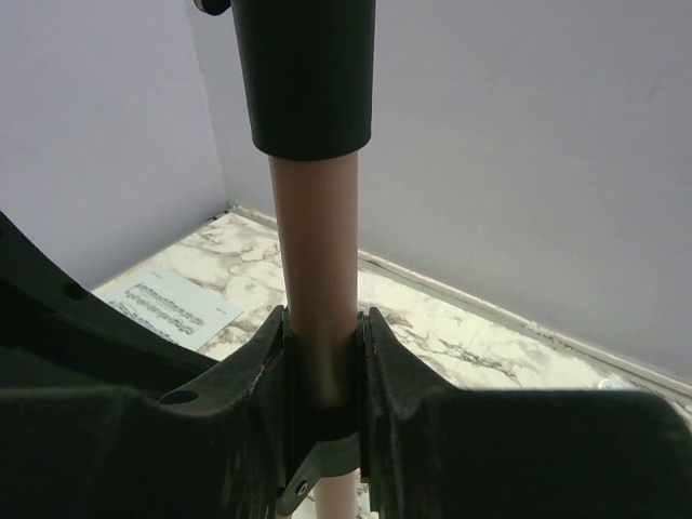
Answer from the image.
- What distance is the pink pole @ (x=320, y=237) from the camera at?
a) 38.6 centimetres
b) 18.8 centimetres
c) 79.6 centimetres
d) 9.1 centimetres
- d
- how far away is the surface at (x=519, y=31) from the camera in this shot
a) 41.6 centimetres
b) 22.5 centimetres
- a
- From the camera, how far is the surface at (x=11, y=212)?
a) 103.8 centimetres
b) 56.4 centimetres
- b
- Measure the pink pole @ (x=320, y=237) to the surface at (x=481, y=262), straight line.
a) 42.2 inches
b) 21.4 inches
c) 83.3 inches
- b
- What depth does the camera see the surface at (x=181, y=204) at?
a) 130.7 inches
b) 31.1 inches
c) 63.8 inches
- b
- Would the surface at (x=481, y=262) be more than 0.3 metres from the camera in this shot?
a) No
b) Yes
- b
